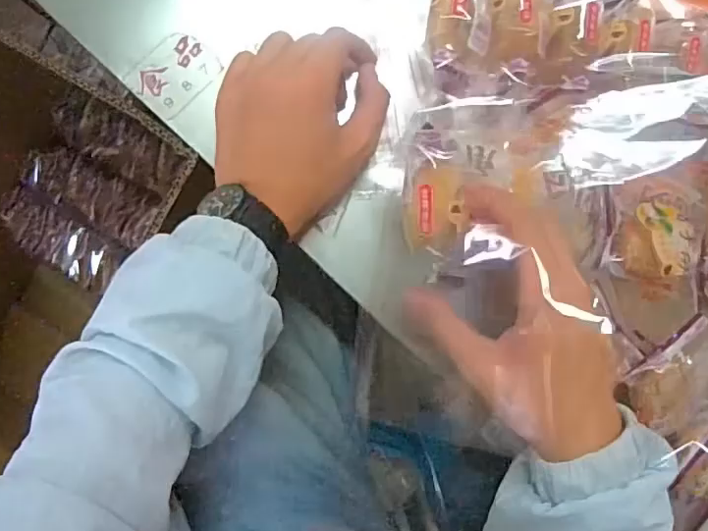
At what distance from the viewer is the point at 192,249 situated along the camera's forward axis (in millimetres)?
293

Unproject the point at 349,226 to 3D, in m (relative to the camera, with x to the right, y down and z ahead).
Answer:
(-0.003, -0.025, 0.390)

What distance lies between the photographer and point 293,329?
503 mm

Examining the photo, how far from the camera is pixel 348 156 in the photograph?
0.344 metres

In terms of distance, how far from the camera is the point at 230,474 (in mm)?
455

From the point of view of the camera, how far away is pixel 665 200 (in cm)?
38.7

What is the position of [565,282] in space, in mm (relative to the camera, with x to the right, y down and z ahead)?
(134, 10, 368)

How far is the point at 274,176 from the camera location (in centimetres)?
33.5

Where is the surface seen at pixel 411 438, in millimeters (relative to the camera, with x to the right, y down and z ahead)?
(47, 144, 488)

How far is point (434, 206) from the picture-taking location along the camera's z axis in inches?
12.87

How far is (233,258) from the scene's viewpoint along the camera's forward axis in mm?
299

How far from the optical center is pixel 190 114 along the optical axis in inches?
15.04
